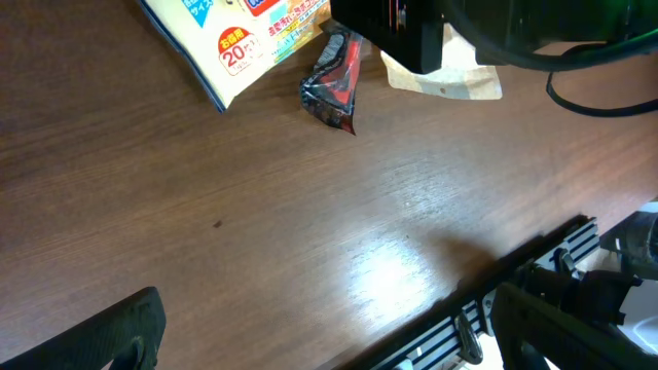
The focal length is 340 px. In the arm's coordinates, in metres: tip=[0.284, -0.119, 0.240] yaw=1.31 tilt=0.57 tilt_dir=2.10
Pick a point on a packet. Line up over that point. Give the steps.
Packet: at (233, 36)
Where the gripper would land: (220, 204)
Error right in the picture ≈ 0.009 m
Error up in the picture ≈ 0.150 m
Picture right, in the arm's axes = (cos(yaw), sin(yaw)) = (cos(1.31), sin(1.31)) = (0.258, 0.966)
Picture up, in the arm's axes = (-sin(yaw), cos(yaw)) = (-0.966, 0.258)
Move = error right × picture right + error up × picture up = 0.009 × (0.258, 0.966) + 0.150 × (-0.966, 0.258) = (-0.143, 0.047) m
New position = tip + move = (0.284, -0.119) + (-0.143, 0.047) = (0.141, -0.072) m
Distance to move = √((-0.143)² + 0.047²) = 0.151 m
Lined up before the move (within 0.02 m)? 0.151 ≥ 0.02, so no
